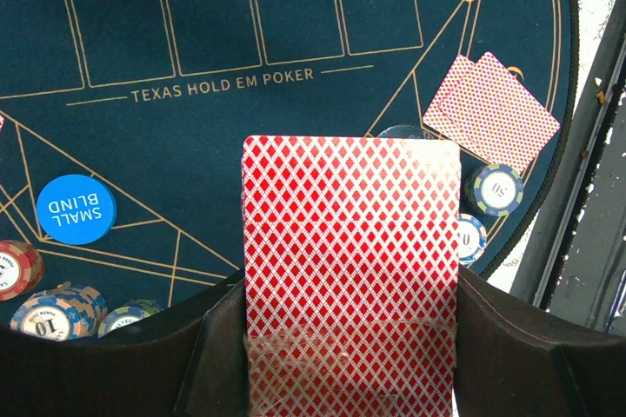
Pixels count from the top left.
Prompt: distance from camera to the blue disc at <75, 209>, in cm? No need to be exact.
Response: 26

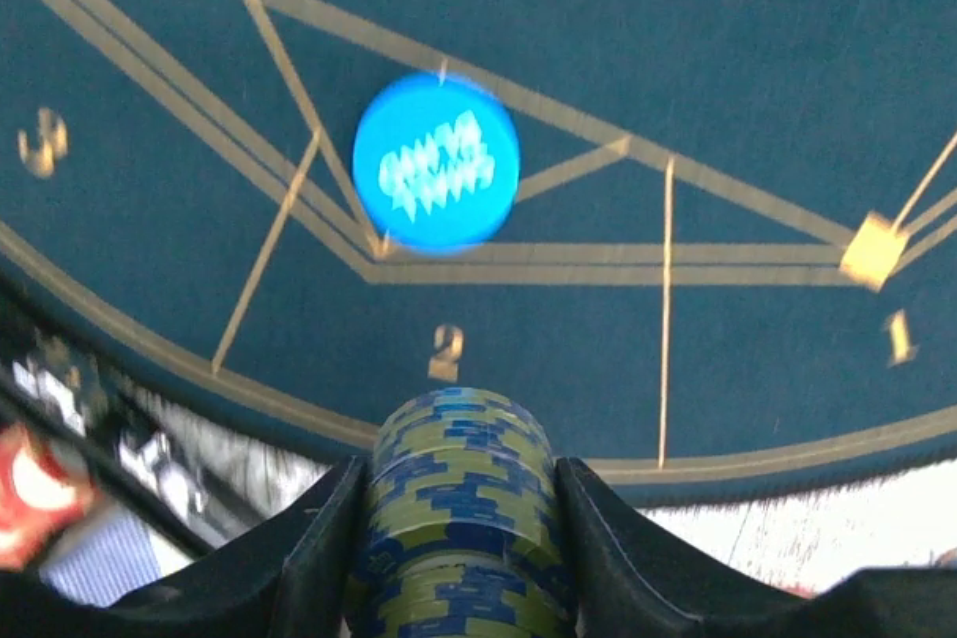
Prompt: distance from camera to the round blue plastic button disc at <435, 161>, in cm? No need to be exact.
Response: 20

